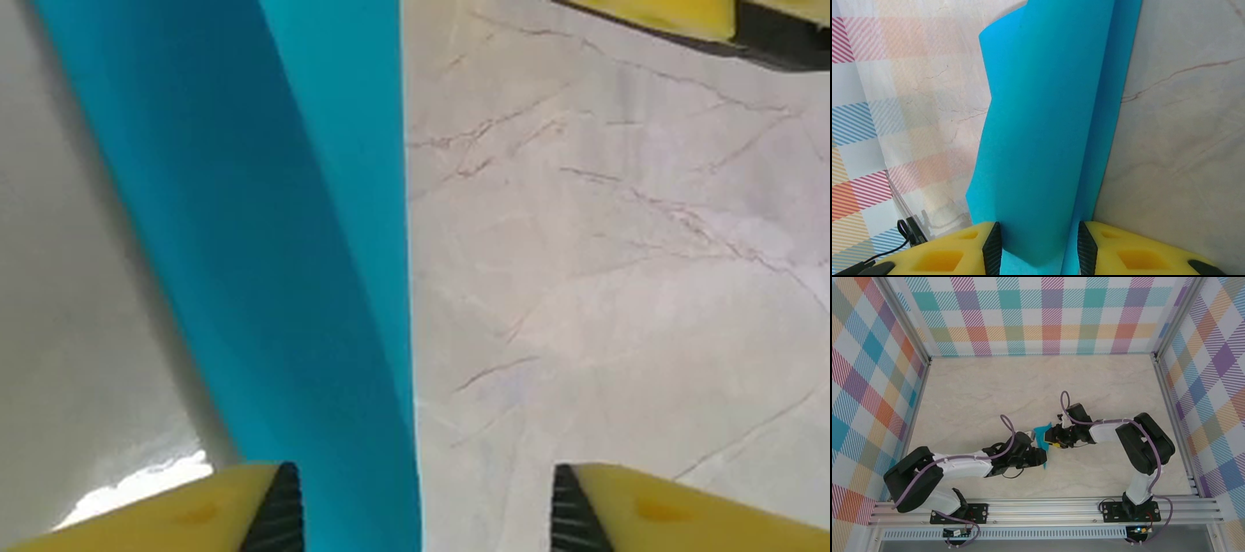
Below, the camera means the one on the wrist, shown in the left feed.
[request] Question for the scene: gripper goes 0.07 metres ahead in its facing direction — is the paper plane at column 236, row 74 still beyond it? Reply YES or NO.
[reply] NO.
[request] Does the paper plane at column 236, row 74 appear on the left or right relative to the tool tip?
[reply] I'm going with left.
